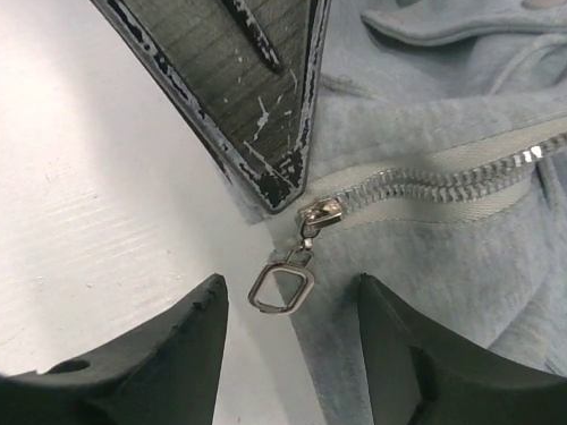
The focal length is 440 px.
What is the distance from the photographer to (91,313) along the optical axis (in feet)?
0.717

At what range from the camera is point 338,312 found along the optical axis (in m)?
0.147

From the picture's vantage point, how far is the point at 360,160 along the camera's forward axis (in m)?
0.118

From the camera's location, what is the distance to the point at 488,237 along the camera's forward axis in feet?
0.408

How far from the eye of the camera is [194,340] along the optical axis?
98 mm

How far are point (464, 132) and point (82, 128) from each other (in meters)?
0.210

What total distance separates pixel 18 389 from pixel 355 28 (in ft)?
0.820

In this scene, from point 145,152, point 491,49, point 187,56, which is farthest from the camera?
point 145,152

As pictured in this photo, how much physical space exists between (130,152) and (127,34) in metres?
0.162

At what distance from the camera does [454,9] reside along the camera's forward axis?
24.3 centimetres

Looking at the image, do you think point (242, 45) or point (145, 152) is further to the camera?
point (145, 152)

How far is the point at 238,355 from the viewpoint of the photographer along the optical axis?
229 mm

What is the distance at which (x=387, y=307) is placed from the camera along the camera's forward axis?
110mm

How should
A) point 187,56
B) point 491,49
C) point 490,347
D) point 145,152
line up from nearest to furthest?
point 187,56, point 490,347, point 491,49, point 145,152

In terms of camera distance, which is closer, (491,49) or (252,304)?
(491,49)

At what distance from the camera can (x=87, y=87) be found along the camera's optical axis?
25.5 centimetres

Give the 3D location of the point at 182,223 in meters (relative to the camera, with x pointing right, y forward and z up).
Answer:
(-0.055, 0.243, -0.006)

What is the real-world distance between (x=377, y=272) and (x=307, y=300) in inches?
1.02

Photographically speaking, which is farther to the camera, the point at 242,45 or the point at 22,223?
the point at 22,223

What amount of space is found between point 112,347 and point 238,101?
62 mm

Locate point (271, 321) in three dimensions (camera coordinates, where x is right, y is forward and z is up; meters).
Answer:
(-0.006, 0.238, -0.059)

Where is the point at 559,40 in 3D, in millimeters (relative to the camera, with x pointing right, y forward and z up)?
(94, 148, 59)

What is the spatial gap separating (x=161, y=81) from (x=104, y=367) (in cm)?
6.3
